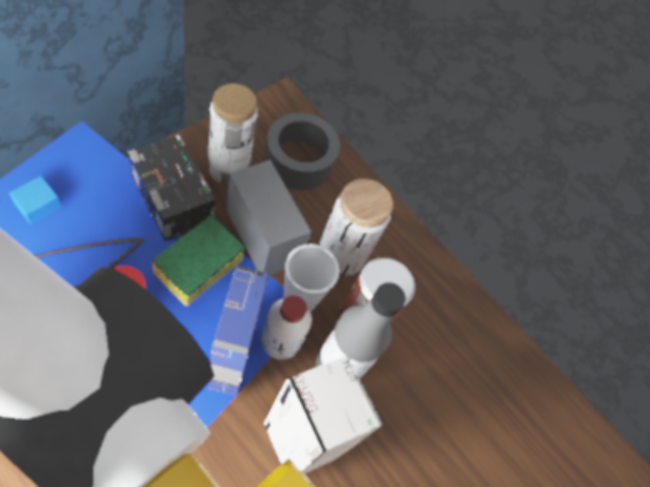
Question: please estimate depth for the bottle at 364,330
I need it in cm. Tell me briefly.
Answer: In this image, the depth of the bottle at 364,330 is roughly 62.6 cm.

Question: please estimate depth for the block at 265,216
I need it in cm. Tell me briefly.
Answer: In this image, the depth of the block at 265,216 is roughly 76.3 cm.

Question: please estimate depth for the jar at 232,131
I need it in cm. Tell me briefly.
Answer: In this image, the depth of the jar at 232,131 is roughly 77.1 cm.

Question: please estimate depth for the spot at 188,186
I need it in cm. Tell me briefly.
Answer: In this image, the depth of the spot at 188,186 is roughly 79.4 cm.

Question: please estimate depth for the spot at 597,276
I need it in cm. Tell me briefly.
Answer: In this image, the depth of the spot at 597,276 is roughly 201.1 cm.

